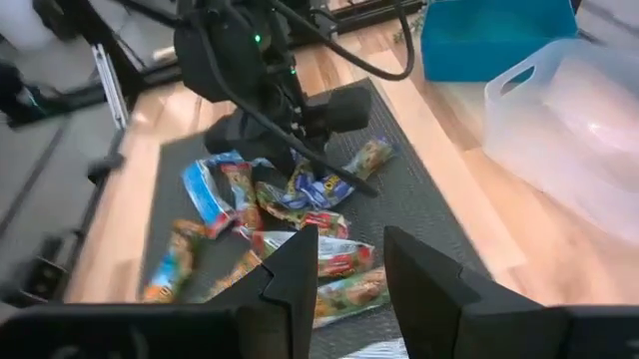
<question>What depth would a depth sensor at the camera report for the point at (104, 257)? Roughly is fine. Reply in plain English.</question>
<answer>The distance from the camera to the point at (104, 257) is 40 centimeters.</answer>
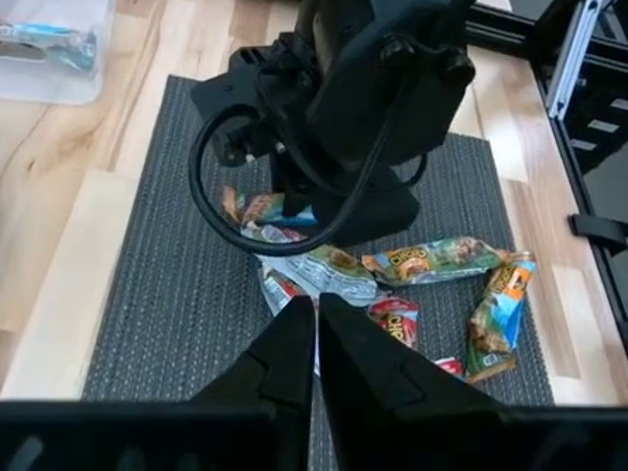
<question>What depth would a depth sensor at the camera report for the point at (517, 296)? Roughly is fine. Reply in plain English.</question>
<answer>The distance from the camera to the point at (517, 296) is 40 centimeters.</answer>
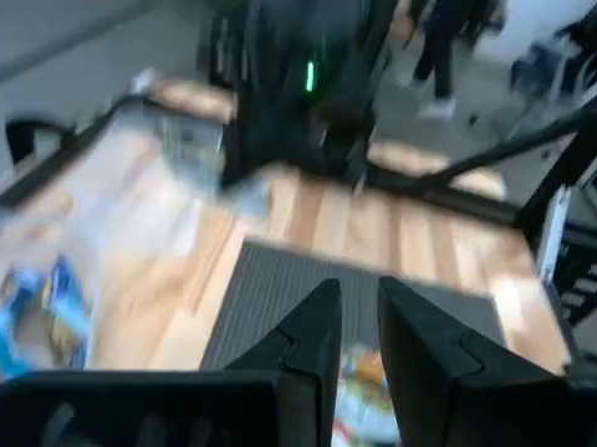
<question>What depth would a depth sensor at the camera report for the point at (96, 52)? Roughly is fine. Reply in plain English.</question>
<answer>The distance from the camera to the point at (96, 52) is 268 centimeters.</answer>
